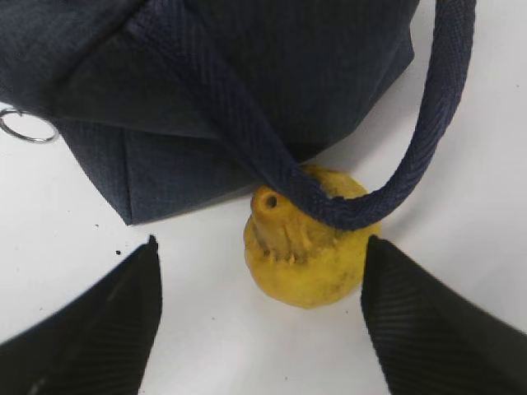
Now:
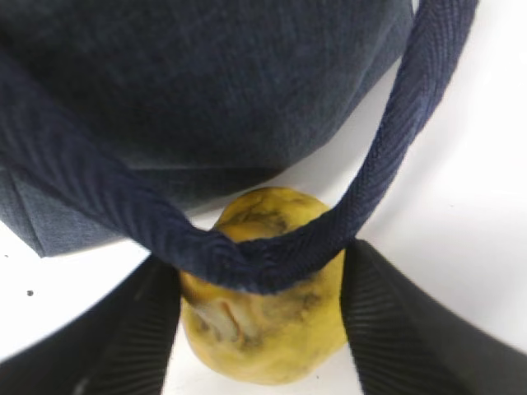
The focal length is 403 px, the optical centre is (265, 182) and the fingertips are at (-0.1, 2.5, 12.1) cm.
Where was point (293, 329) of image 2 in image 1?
[328, 253]
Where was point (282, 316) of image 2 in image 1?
[320, 239]
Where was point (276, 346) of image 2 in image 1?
[316, 265]
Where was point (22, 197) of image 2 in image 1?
[129, 170]
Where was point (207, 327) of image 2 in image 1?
[268, 251]
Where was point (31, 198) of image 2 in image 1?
[136, 171]
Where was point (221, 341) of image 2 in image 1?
[278, 261]
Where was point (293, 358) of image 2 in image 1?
[328, 278]
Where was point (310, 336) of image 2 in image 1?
[340, 260]
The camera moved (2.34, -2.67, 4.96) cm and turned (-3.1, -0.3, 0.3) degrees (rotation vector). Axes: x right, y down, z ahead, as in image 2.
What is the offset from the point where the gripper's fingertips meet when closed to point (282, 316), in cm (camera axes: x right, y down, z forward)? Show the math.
In image 1: (320, 239)
Lens distortion: small
Corrected for the turn = (320, 239) rotated by (3.1, 0.3, -0.3) degrees = (322, 217)
Disparity in y = 217 - 316 = -99 px
Pixels from centre = 217 - 182 = 35 px
Depth = (focal length * move down - pixels from centre * move ahead) / disparity = (403 * (-2.67) - 35 * 4.96) / (-99) = (-1076.01 - 173.6) / (-99) = -1249.61 / (-99) = 12.6 cm
Right of the camera = (x - centre x) * depth / focal length = (282 - 265) * 12.6 / 403 = 0.5 cm
Down from the camera = (y - centre y) * depth / focal length = (316 - 182) * 12.6 / 403 = 4.2 cm
Offset = (right, down, depth) - fingertips = (0.5, 4.2, 12.6) - (-0.1, 2.5, 12.1) = (0.6, 1.7, 0.5) cm
Between the fingers? maybe
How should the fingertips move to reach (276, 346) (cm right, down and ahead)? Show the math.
In image 1: (316, 265)
Lens distortion: small
Corrected for the turn = (316, 265) rotated by (3.1, 0.3, -0.3) degrees = (318, 242)
Disparity in y = 242 - 346 = -104 px
Pixels from centre = 242 - 182 = 60 px
Depth = (focal length * move down - pixels from centre * move ahead) / disparity = (403 * (-2.67) - 60 * 4.96) / (-104) = (-1076.01 - 297.6) / (-104) = -1373.61 / (-104) = 13.2 cm
Right of the camera = (x - centre x) * depth / focal length = (276 - 265) * 13.2 / 403 = 0.4 cm
Down from the camera = (y - centre y) * depth / focal length = (346 - 182) * 13.2 / 403 = 5.4 cm
Offset = (right, down, depth) - fingertips = (0.4, 5.4, 13.2) - (-0.1, 2.5, 12.1) = (0.5, 2.9, 1.1) cm
Between the fingers? no
